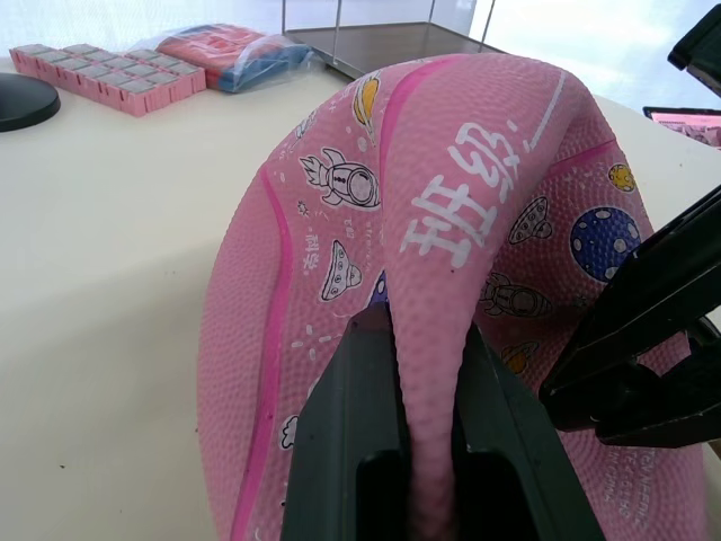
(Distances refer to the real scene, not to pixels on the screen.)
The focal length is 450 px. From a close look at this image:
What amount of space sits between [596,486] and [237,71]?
0.43 m

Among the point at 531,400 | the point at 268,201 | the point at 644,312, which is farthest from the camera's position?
the point at 268,201

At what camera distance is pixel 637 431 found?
0.380 feet

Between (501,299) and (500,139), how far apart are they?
7.1 centimetres

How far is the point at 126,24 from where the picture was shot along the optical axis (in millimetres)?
505

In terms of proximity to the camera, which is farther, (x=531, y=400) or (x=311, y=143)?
(x=311, y=143)

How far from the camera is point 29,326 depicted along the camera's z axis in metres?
0.19

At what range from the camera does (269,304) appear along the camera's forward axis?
121 millimetres

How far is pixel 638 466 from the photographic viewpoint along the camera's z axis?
0.12 metres

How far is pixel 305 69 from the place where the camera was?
0.53m

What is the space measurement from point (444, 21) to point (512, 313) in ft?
2.75

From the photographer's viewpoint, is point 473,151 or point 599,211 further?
point 599,211

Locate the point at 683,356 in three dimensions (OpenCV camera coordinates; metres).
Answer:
(0.090, 0.023, 0.124)

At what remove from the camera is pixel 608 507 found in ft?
0.39

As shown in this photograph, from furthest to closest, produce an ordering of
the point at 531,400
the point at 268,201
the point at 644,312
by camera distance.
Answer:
the point at 268,201
the point at 644,312
the point at 531,400

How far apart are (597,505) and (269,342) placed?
98 mm

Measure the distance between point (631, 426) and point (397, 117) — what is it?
0.10 metres

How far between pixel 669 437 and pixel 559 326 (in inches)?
1.50

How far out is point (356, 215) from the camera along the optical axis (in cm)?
12.0

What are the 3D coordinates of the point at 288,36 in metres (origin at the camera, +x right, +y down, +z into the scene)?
(-0.095, -0.307, 0.576)

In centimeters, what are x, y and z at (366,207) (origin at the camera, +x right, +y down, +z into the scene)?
(0.1, -1.7, 11.8)

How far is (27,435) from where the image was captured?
15.8 centimetres
